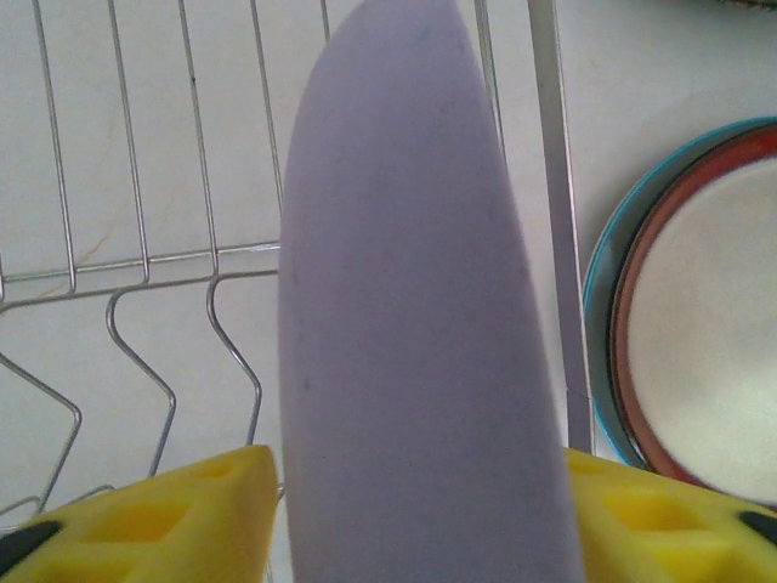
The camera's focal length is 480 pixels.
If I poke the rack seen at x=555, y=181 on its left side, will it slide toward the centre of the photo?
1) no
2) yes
1)
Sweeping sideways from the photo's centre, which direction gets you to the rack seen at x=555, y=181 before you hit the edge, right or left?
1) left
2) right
2)
